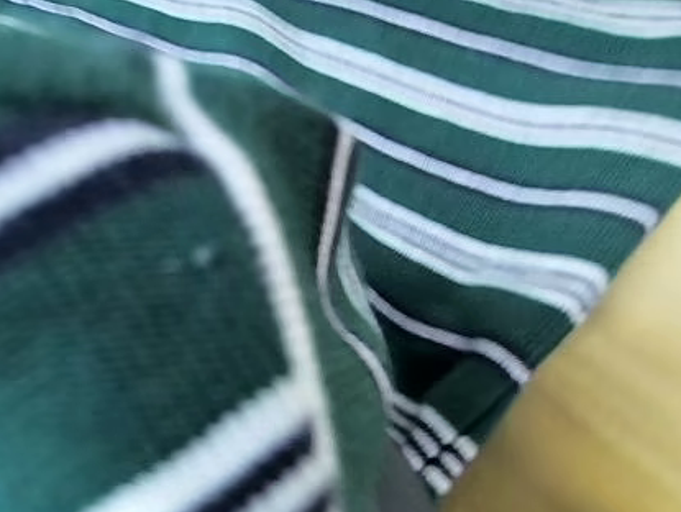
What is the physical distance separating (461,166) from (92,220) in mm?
81

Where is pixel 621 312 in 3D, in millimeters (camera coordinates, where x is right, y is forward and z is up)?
(57, 111, -12)

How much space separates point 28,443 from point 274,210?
38 mm

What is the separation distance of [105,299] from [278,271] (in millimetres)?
20

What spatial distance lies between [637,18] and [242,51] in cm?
10.6

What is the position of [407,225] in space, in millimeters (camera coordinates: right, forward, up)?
(14, 109, 6)

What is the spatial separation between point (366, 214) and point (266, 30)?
80 mm

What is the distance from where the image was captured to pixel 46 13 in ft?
0.574

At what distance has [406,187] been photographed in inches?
4.47

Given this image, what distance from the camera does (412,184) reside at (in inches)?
4.47

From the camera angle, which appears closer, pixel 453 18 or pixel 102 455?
pixel 102 455

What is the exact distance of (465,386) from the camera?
0.092 metres

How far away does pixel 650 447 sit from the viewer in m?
0.114

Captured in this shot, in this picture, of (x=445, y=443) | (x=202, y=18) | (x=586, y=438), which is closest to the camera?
(x=445, y=443)

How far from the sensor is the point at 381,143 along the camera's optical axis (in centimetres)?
12.1

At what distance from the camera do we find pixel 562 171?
0.104 metres

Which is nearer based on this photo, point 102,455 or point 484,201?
point 102,455

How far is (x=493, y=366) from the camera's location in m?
0.093

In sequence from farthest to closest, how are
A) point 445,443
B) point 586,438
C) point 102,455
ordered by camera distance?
point 586,438 > point 445,443 > point 102,455

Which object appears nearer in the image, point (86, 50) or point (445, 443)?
point (86, 50)

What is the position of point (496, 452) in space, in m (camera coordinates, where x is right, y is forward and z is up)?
(0.032, 0.109, -0.041)

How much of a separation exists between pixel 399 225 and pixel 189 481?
0.253ft

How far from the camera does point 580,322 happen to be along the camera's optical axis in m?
0.101
